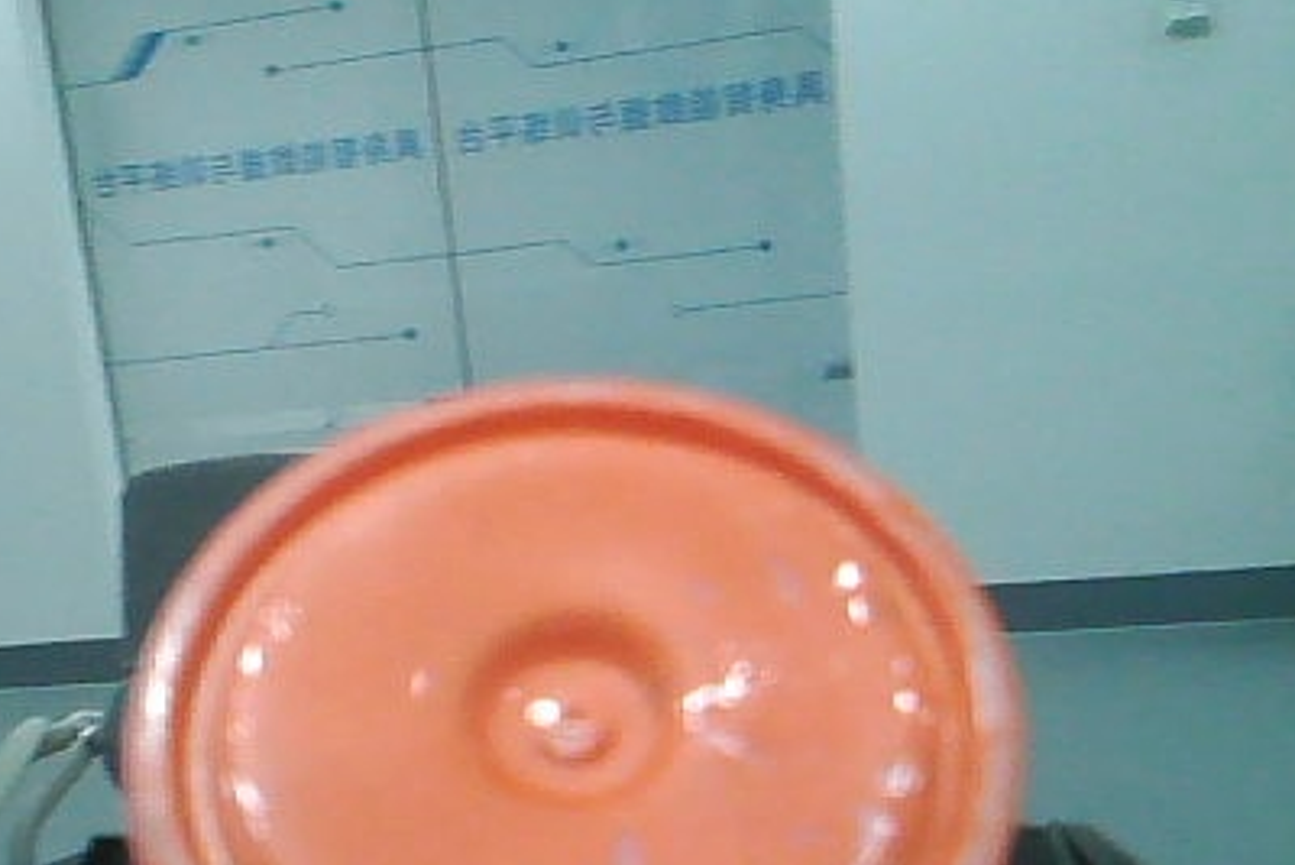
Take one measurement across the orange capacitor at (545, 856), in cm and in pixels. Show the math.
Physical size ≈ 4.6 cm
Endpoints: (134, 856), (1005, 856)
Apparent size = 1005 - 134 = 871 px
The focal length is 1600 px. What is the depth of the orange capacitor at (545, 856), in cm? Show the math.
Depth = focal length · physical size / apparent size = 1600 · 4.6 / 871 = 8.5 cm
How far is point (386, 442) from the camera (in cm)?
10.3
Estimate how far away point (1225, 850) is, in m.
2.33
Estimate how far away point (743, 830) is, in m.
0.09
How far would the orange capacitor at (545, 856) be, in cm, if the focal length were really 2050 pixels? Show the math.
Depth = focal length · physical size / apparent size = 2050 · 4.6 / 871 = 10.8 cm
